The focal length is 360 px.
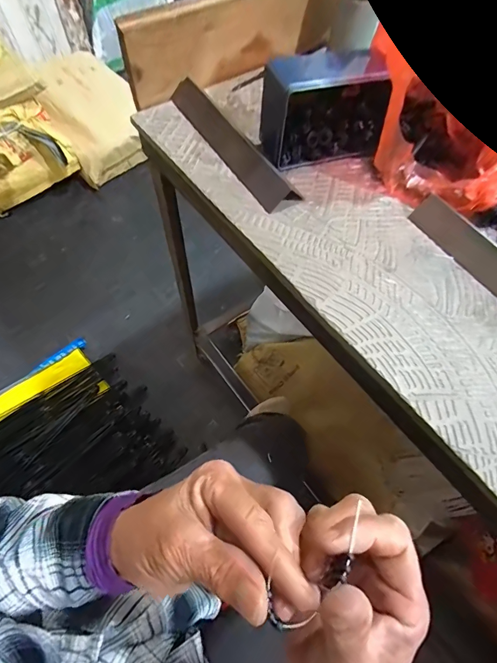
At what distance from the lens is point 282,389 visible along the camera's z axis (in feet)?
3.54

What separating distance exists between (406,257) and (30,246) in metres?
1.44

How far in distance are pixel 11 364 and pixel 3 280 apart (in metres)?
0.35

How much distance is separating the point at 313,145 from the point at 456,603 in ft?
4.02

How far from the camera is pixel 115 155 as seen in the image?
5.001 ft

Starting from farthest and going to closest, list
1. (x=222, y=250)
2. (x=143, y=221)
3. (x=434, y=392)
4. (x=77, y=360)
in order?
(x=143, y=221) > (x=222, y=250) > (x=77, y=360) > (x=434, y=392)

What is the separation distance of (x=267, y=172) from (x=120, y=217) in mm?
1362

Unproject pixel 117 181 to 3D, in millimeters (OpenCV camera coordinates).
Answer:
(-582, -665, 1611)

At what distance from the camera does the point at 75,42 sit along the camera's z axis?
178.5cm

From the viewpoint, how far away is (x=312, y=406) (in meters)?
1.04

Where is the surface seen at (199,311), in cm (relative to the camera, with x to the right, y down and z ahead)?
(-17.6, -7.5, 131.6)

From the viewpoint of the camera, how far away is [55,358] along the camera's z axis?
3.751 feet

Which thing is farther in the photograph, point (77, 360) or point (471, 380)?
point (77, 360)

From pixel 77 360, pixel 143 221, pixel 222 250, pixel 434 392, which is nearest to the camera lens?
pixel 434 392

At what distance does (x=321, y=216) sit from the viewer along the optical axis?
1.381 feet

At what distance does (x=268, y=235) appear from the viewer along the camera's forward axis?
399 mm

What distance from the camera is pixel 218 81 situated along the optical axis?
1.748 ft

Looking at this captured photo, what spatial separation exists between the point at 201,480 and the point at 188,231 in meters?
1.34

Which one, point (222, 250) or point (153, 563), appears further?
point (222, 250)

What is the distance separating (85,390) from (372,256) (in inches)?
38.16

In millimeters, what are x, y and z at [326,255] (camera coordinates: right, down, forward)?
(84, -81, 392)

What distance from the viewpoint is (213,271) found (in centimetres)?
145.2
